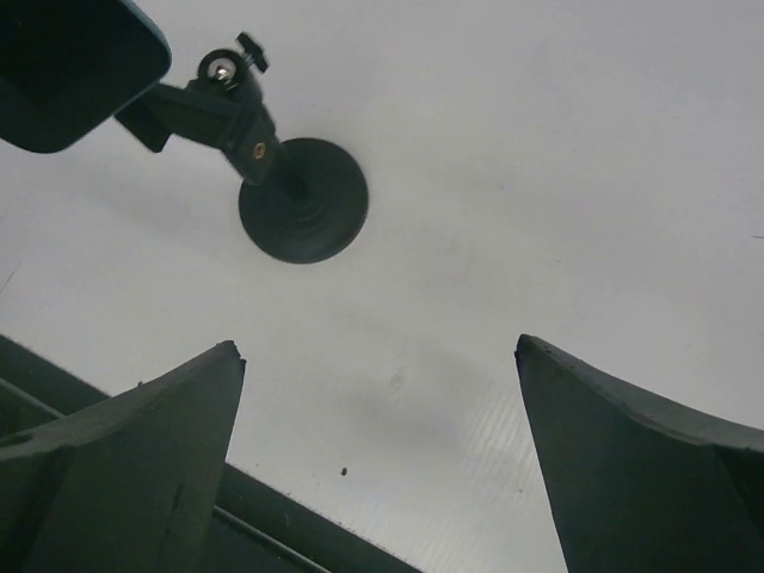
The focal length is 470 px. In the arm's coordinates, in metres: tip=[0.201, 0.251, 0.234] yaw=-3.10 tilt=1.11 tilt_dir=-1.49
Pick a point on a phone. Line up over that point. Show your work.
Phone: pixel (78, 59)
Spot straight below the gripper: (404, 379)
Offset right in the picture ≈ -0.110 m
Offset up in the picture ≈ 0.105 m
Picture right, in the arm's axes = (cos(yaw), sin(yaw)) = (cos(-3.10), sin(-3.10)) = (-0.999, -0.042)
Picture up, in the arm's axes = (-sin(yaw), cos(yaw)) = (0.042, -0.999)
Move = offset right · picture right + offset up · picture up = -0.110 · (-0.999, -0.042) + 0.105 · (0.042, -0.999) = (0.114, -0.100) m
Goal = tip + move = (0.201, 0.251) + (0.114, -0.100) = (0.315, 0.151) m
Distance to move = √(0.114² + (-0.100)²) = 0.152 m
Lined up before moving (within 0.02 m)? 0.152 ≥ 0.02, so no
